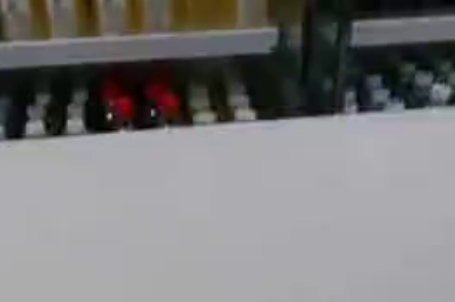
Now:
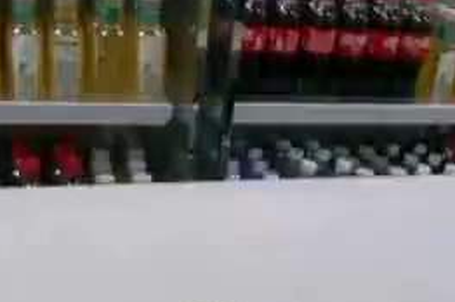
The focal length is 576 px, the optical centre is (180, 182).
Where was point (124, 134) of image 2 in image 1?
[223, 67]
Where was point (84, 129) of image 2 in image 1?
[179, 63]
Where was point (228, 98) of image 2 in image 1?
[344, 16]
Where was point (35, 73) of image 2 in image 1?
[122, 4]
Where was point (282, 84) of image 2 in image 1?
out of view
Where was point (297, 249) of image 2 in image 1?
out of view
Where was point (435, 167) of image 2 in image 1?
out of view
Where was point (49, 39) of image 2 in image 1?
out of view
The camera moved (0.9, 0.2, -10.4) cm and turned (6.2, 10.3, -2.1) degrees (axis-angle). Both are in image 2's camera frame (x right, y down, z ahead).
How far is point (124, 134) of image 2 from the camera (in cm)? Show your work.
Match in image 1: (223, 67)
Lens distortion: small
Without the rotation = (223, 67) rotated by (-6.2, -10.3, 2.1) degrees = (122, 130)
Disparity in y = 130 − 134 = -4 px, too small to triangulate
Estimated depth ≈ 123.6 cm
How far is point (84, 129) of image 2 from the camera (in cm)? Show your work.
Match in image 1: (179, 63)
Lens distortion: small
Without the rotation = (179, 63) rotated by (-6.2, -10.3, 2.1) degrees = (78, 124)
Disparity in x = 78 − 84 = -6 px, too small to triangulate
Estimated depth ≈ 119.8 cm
